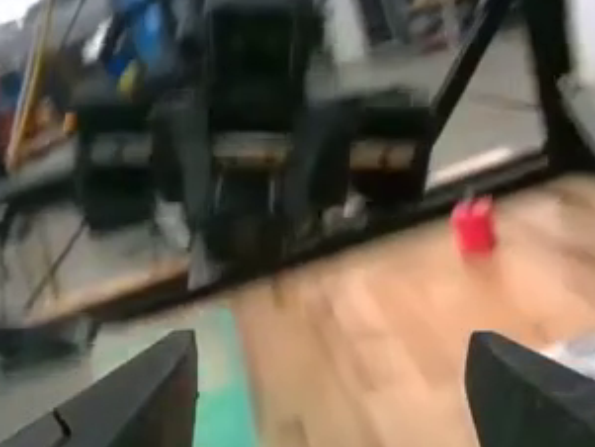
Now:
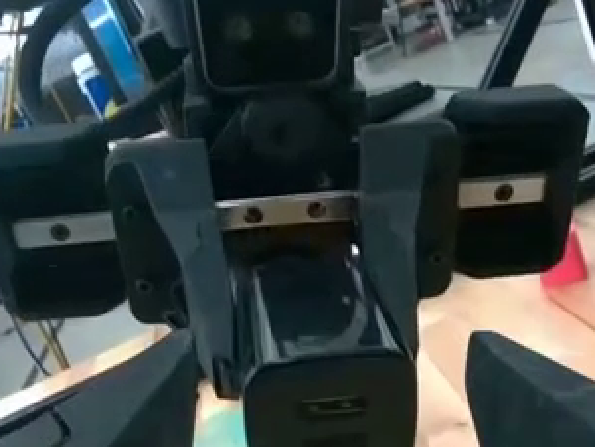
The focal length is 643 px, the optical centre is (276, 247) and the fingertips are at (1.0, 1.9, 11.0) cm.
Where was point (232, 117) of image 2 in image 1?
[227, 92]
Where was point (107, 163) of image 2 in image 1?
[152, 109]
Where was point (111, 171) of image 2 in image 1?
[154, 115]
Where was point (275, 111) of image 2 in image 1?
[251, 92]
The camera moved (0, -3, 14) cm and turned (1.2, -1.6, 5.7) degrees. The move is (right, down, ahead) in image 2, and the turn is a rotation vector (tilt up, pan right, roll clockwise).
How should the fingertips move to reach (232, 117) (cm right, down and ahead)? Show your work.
In image 1: (227, 92)
Lens distortion: small
Corrected for the turn = (227, 92) rotated by (-1.2, 1.6, -5.7) degrees = (231, 111)
Shift in y = 111 - 117 = -6 px, too small to triangulate
Estimated depth ≈ 20.5 cm
Right of the camera = (x - centre x) × depth / focal length = (232 - 276) × 20.5 / 643 = -1.4 cm
Down from the camera = (y - centre y) × depth / focal length = (117 - 247) × 20.5 / 643 = -4.1 cm
Offset = (right, down, depth) - fingertips = (-1.4, -4.1, 20.5) - (1.0, 1.9, 11.0) = (-2.4, -6.0, 9.5) cm
Is that point where the fingertips would close? no
